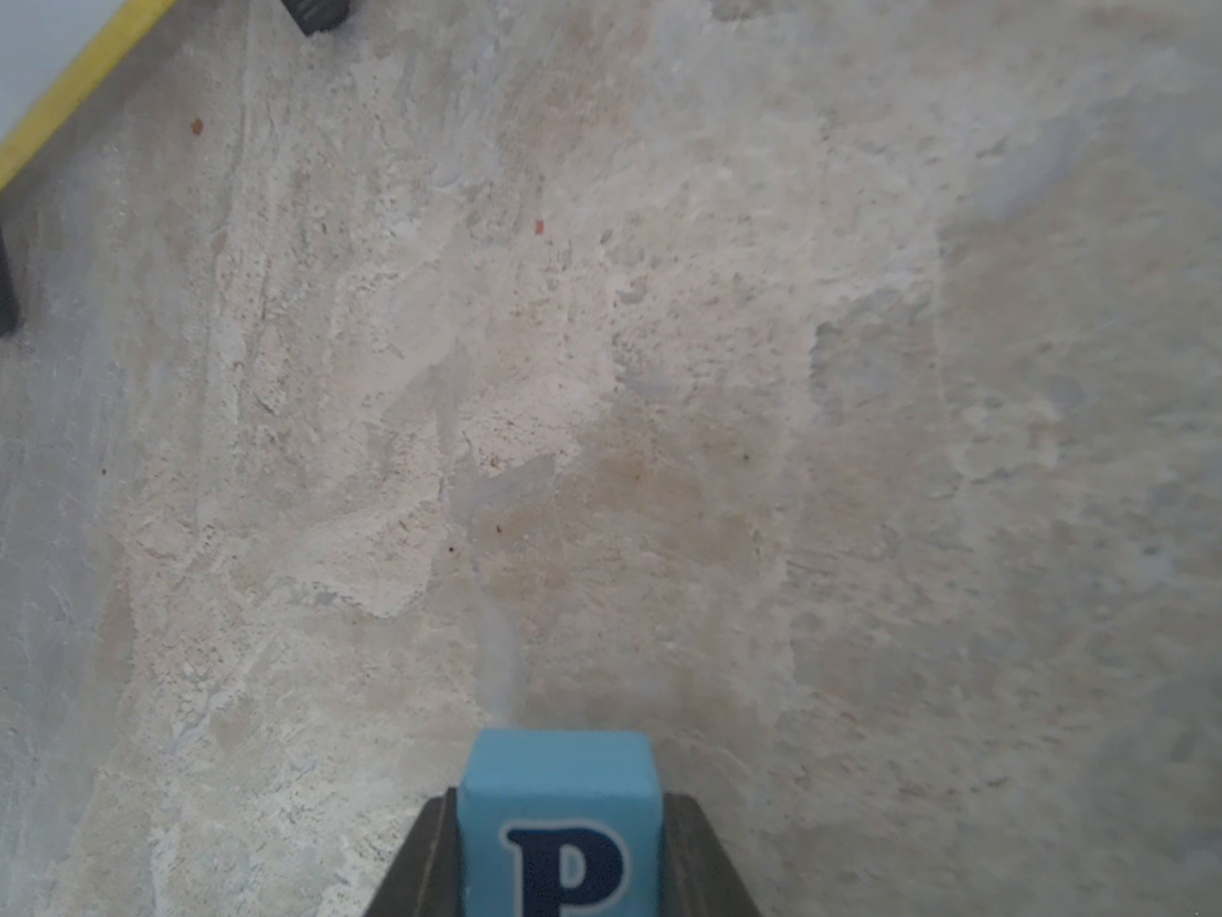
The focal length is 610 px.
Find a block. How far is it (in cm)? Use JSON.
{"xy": [560, 793], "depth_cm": 7.7}
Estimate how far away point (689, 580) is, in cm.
11.0
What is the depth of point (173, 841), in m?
0.155
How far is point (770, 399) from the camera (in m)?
0.106
